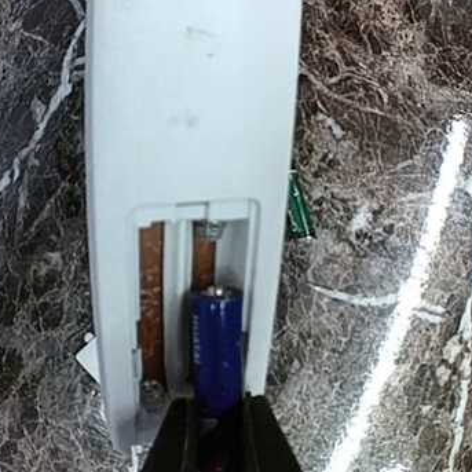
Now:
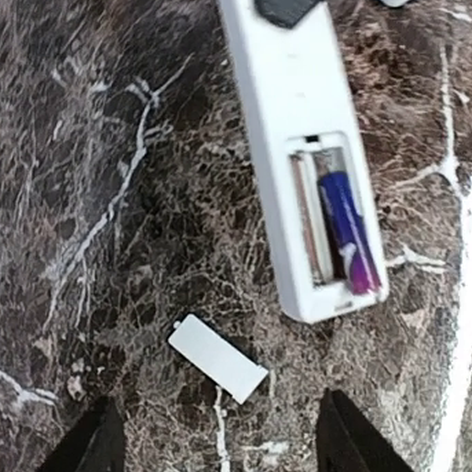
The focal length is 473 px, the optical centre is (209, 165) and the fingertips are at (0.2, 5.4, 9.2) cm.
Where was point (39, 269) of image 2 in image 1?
out of view
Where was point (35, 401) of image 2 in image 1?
out of view
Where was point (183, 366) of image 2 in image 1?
[92, 389]
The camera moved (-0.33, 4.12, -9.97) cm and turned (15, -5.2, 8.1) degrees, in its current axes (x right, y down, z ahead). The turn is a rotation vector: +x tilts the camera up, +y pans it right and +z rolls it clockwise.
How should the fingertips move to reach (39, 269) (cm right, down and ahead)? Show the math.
Same point in image 1: out of view, so can't triangulate
Estimated depth ~ 31.8 cm
Right of the camera ~ -12.2 cm
Down from the camera ~ 7.4 cm
From the fingertips = (right, down, depth) - fingertips = (-12.2, 7.4, 31.8) - (0.2, 5.4, 9.2) = (-12.4, 2.0, 22.6) cm
Would closing now pinch that exact spot? no
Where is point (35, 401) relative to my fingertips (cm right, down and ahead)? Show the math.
Same point in image 1: out of view, so can't triangulate
Estimated depth ~ 28.4 cm
Right of the camera ~ -12.1 cm
Down from the camera ~ 16.3 cm
From the fingertips = (right, down, depth) - fingertips = (-12.1, 16.3, 28.4) - (0.2, 5.4, 9.2) = (-12.3, 10.9, 19.2) cm
Would closing now pinch that exact spot? no
